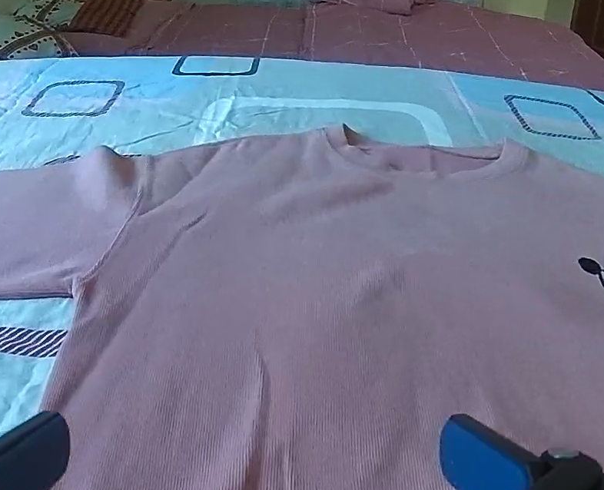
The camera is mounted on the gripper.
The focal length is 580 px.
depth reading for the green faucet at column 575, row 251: Green faucet not visible.
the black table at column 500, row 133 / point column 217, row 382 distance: Not in view.
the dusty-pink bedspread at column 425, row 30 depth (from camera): 165.3 cm.
